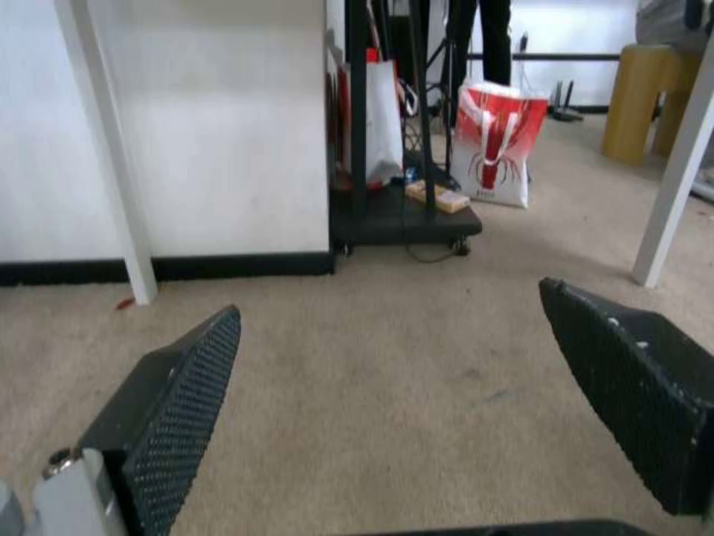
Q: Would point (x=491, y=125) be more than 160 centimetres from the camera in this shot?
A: No.
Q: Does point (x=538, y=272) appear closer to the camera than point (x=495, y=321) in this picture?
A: No.
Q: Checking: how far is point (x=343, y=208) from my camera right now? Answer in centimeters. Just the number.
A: 104.1
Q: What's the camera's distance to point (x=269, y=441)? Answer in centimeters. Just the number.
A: 55.0
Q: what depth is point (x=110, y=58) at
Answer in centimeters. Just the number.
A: 71.9
